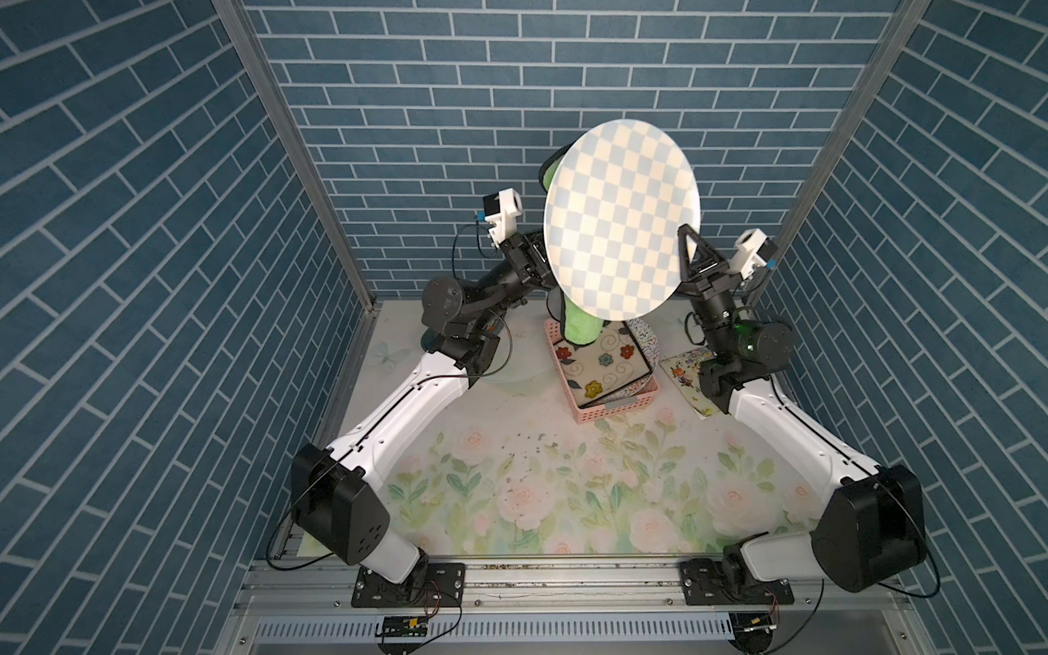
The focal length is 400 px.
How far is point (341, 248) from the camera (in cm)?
108.8
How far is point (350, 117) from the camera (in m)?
0.861
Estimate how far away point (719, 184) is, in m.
0.982
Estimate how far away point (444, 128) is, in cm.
87.6
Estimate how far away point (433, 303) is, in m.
0.483
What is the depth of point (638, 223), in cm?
54.5
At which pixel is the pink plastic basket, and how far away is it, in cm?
(635, 395), 94.1 cm
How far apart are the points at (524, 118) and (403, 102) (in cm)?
25.3
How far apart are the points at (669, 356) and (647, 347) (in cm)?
13.2
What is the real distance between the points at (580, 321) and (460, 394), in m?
0.197
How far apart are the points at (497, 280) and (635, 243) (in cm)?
19.4
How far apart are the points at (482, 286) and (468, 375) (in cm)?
12.1
